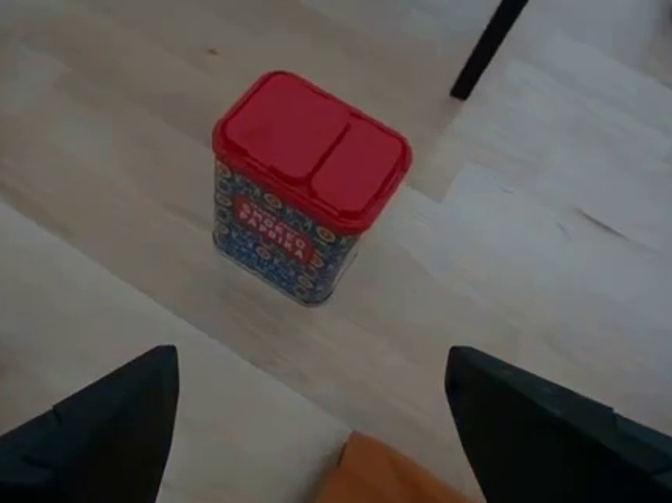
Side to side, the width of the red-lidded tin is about 0.06 m.
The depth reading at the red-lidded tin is 0.18 m.
